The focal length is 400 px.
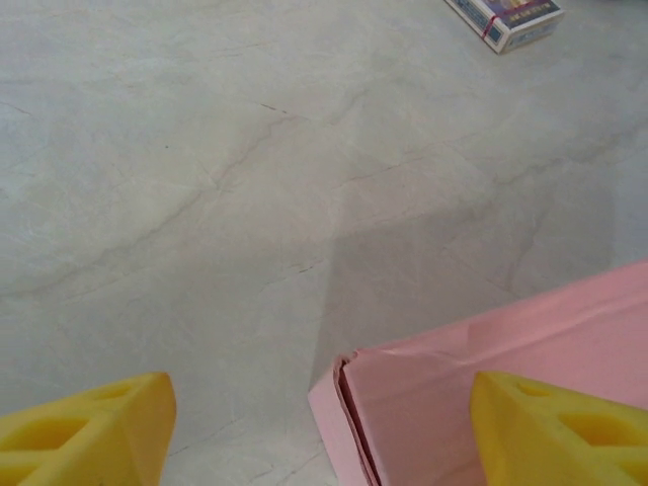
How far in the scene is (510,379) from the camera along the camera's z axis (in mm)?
84

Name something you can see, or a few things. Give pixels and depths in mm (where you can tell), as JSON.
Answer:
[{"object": "paper box", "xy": [430, 415]}, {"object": "table", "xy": [203, 152], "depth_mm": 242}]

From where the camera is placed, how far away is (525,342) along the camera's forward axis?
10.7 cm

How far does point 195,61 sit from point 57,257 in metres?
0.157

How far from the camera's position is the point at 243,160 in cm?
24.2

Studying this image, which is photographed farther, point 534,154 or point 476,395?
point 534,154

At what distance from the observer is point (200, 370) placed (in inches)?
7.56

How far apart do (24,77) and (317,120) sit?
19.1cm

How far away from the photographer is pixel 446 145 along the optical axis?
0.851 feet

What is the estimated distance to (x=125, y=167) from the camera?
234 mm

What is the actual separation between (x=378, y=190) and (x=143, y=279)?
0.465ft

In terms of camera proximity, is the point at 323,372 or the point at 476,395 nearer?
the point at 476,395

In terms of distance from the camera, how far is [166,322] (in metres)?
0.200

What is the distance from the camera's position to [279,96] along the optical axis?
0.265 metres

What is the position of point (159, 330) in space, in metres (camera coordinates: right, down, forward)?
(-0.079, 0.043, 0.198)

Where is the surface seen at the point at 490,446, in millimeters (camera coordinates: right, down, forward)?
(37, 44, 85)

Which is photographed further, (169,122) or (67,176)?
(169,122)

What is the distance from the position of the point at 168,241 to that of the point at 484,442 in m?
0.182
